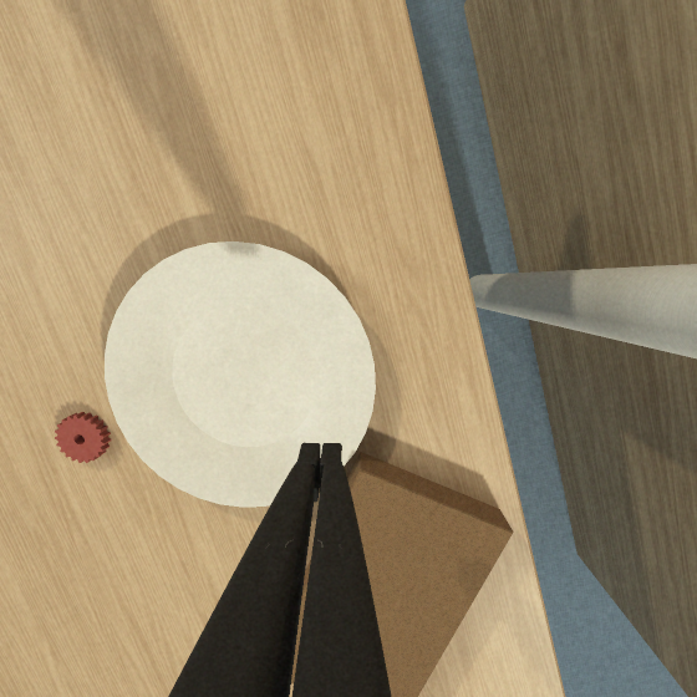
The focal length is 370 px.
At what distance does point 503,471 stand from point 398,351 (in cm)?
11.1

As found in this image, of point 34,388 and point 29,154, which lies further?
point 34,388

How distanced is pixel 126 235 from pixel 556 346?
948 mm

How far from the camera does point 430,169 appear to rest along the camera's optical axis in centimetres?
21.9

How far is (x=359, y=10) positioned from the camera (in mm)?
205

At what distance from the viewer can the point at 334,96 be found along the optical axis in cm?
21.4

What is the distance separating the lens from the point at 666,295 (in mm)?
342

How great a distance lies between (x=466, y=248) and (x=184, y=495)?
3.097 feet

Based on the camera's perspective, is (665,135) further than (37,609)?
Yes

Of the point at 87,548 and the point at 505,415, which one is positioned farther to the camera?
the point at 505,415

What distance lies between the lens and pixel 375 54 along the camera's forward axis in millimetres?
209

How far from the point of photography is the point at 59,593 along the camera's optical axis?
285mm

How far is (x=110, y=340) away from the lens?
0.23 meters

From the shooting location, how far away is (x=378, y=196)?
22.2 centimetres

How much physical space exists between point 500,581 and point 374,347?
0.20m

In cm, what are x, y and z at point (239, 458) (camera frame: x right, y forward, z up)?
(-7.4, 25.0, -7.5)

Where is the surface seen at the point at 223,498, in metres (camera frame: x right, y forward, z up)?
(-0.084, 0.247, -0.101)
